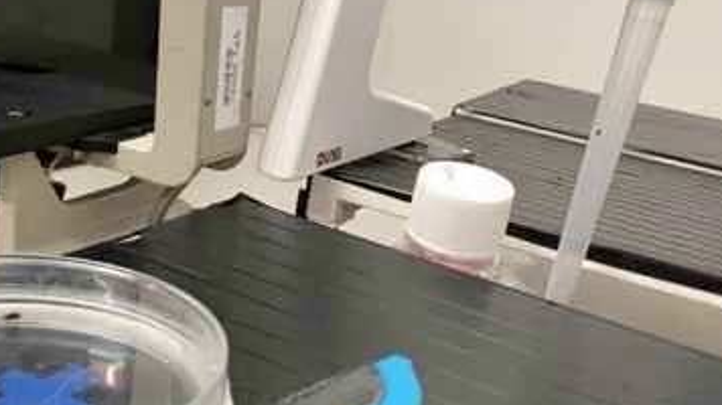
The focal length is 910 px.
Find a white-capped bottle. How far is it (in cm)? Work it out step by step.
Position in the image: (461, 209)
Edges: (443, 263), (472, 164)
Apparent size = √((472 - 443)² + (263 - 164)²) = 103 px
Actual size ≈ 4.1 cm
Depth = focal length × actual size / apparent size = 910 × 4.1 / 103 = 36.2 cm
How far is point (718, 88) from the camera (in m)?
1.105
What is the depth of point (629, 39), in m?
0.339
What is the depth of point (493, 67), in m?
1.188
